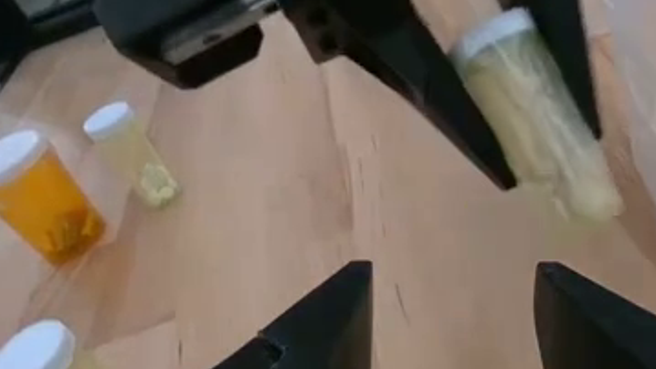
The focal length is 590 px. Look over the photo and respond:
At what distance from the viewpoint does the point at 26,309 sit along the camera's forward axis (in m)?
0.342

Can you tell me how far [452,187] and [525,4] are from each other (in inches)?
5.20

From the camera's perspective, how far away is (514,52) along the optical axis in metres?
0.158

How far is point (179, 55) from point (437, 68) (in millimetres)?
72

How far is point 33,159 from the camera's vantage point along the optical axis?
13.13 inches

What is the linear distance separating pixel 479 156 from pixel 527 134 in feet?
0.048

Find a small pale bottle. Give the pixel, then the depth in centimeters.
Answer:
[536, 106], 15.7 centimeters

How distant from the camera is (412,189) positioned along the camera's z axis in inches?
11.59

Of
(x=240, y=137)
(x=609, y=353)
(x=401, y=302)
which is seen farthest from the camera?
(x=240, y=137)

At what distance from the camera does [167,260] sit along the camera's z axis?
0.328 m

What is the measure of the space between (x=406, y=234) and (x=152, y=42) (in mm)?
152

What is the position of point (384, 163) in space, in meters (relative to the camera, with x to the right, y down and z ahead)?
(0.031, -0.011, 0.320)

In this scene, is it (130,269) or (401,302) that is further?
(130,269)

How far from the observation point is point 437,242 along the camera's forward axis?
26.1cm

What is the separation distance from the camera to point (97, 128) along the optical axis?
0.336 metres

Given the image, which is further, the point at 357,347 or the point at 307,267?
the point at 307,267

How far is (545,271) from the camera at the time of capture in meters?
0.098

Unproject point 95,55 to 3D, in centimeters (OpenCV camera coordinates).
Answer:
(-23.1, -13.0, 63.1)
